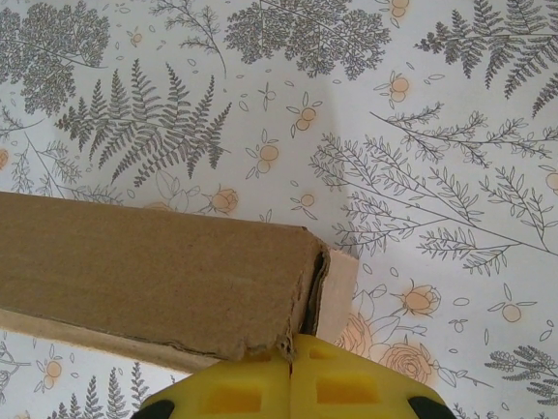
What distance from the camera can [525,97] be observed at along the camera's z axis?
0.218 m

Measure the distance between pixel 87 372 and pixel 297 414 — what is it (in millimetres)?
268

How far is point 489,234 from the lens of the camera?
8.34 inches

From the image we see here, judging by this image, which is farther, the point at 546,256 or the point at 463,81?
the point at 463,81

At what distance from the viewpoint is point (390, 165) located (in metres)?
0.234

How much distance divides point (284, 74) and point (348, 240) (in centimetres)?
12.5

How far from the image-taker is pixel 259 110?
0.266 m

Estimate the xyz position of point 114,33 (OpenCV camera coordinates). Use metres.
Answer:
(-0.138, -0.147, 0.316)

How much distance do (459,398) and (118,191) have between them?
265 millimetres

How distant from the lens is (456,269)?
21.4 cm

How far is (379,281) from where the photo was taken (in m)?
0.225

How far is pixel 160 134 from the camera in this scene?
11.28 inches

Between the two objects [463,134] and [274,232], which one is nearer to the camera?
[274,232]

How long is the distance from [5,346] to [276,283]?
1.017ft

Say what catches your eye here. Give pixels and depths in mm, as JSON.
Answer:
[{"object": "cardboard", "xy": [138, 271], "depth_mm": 98}]

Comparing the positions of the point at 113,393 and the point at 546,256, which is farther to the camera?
the point at 113,393

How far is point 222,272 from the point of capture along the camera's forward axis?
3.73 inches

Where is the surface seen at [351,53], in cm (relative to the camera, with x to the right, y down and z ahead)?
(4.9, -10.5, 25.3)
